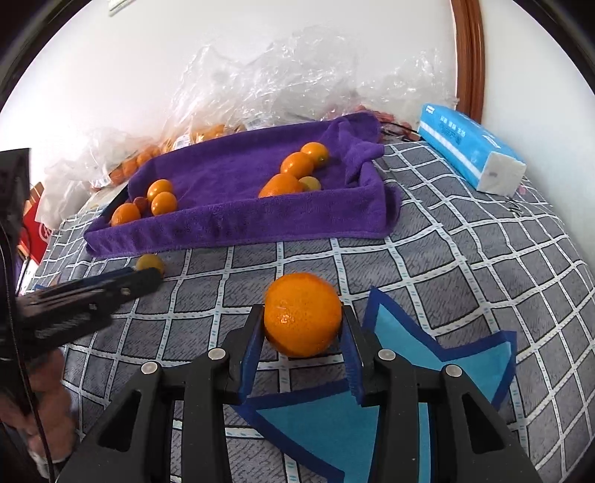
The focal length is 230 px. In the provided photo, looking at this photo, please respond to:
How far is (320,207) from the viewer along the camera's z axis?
6.38 inches

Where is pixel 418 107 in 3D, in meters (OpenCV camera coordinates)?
(0.225, -0.281, 0.333)

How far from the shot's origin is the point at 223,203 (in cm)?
16.6

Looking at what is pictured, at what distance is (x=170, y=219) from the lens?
0.17 m

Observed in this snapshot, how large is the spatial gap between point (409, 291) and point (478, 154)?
0.597 ft

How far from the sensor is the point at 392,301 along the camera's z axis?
132 millimetres

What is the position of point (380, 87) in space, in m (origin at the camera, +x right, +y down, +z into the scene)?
(0.149, -0.316, 0.336)

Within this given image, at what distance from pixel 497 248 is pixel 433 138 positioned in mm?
193

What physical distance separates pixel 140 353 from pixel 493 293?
247 mm

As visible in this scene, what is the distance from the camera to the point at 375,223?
163 mm

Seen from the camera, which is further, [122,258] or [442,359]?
[122,258]

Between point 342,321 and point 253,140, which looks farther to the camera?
point 253,140

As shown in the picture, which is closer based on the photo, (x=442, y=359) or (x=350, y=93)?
(x=442, y=359)

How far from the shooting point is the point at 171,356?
0.12 meters

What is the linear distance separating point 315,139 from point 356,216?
0.641ft

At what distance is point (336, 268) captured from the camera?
0.511ft

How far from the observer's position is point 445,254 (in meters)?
0.14

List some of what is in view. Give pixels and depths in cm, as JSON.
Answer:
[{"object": "purple towel-lined tray", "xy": [238, 223], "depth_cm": 17.2}, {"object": "glossy orange tangerine", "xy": [302, 314], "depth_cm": 9.9}]
